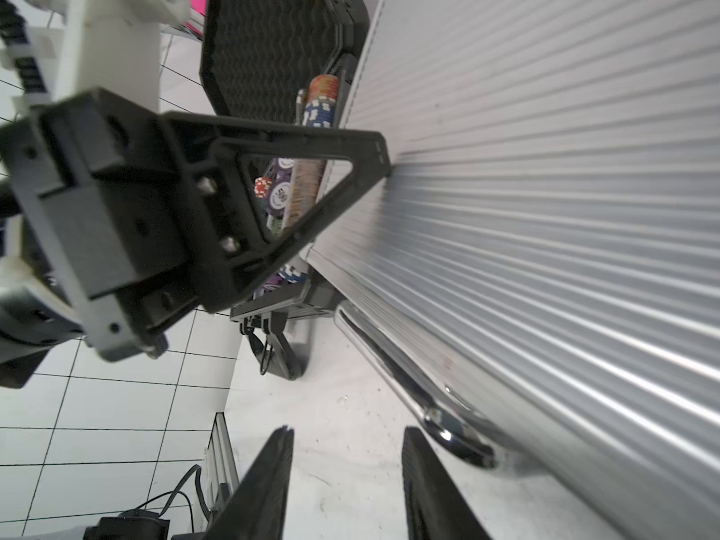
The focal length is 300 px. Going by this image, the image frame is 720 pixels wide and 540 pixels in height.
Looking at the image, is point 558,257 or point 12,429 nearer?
point 558,257

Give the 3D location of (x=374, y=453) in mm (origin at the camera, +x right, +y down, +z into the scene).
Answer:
(8, 105, 186)

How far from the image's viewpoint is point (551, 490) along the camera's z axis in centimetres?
10.3

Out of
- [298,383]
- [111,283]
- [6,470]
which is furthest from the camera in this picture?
[6,470]

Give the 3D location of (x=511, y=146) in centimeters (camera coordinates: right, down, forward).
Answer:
(3.9, -3.0, 8.0)

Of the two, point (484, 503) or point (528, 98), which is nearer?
point (528, 98)

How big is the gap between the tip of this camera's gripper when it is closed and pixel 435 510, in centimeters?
3.5

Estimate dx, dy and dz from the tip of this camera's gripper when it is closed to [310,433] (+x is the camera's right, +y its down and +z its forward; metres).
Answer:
(-0.040, 0.083, 0.168)

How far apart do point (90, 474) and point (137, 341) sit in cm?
68.6

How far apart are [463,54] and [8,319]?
0.646ft

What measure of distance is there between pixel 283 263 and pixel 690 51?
114 mm

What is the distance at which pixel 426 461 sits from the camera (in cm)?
7.7

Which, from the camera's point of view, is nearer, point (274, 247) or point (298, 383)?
point (274, 247)

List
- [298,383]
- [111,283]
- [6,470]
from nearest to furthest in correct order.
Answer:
[111,283] < [298,383] < [6,470]

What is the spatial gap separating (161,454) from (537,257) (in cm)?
75.2

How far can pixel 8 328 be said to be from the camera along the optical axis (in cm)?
11.7

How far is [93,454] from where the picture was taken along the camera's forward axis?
0.526m

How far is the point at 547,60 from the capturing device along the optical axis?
75 millimetres

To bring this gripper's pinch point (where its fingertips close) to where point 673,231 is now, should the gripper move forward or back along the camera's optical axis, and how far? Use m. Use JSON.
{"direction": "back", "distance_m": 0.045}

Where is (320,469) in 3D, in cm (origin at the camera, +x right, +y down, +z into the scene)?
(-3.2, 14.6, 23.6)

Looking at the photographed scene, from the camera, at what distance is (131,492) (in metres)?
0.554

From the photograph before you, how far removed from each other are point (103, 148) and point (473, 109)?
0.110 meters

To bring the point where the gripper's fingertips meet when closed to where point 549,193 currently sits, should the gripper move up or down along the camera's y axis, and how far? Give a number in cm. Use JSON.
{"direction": "up", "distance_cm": 6.7}

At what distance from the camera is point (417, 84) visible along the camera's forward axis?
0.416 feet

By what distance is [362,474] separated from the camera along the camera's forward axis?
0.190 meters

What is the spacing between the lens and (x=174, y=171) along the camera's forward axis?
0.104m

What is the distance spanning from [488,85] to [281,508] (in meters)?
0.124
